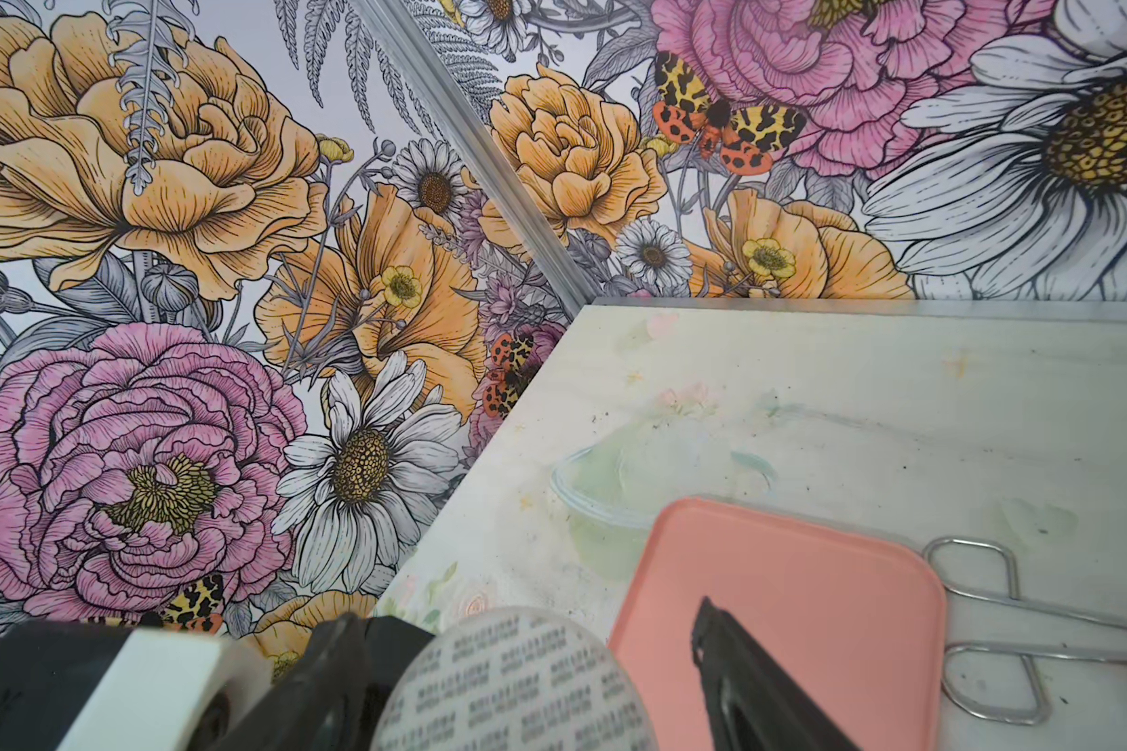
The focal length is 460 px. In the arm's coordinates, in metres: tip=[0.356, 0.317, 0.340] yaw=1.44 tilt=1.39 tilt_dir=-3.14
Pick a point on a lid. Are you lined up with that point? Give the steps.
Lid: pixel (512, 684)
Going straight down, the gripper lands at: (536, 629)
Offset right in the picture ~ -0.004 m
Offset up in the picture ~ -0.011 m
Picture right, in the arm's axes = (cos(yaw), sin(yaw)) = (cos(1.44), sin(1.44)) = (0.130, 0.991)
Picture up, in the arm's axes = (-sin(yaw), cos(yaw)) = (-0.991, 0.130)
Move = offset right * picture right + offset up * picture up = -0.004 * (0.130, 0.991) + (-0.011) * (-0.991, 0.130) = (0.010, -0.005) m
Target = tip + move = (0.356, 0.317) + (0.010, -0.005) = (0.366, 0.312) m
Distance to move = sqrt(0.010**2 + (-0.005)**2) = 0.011 m
Lined up (within 0.02 m)? 0.011 < 0.02, so yes
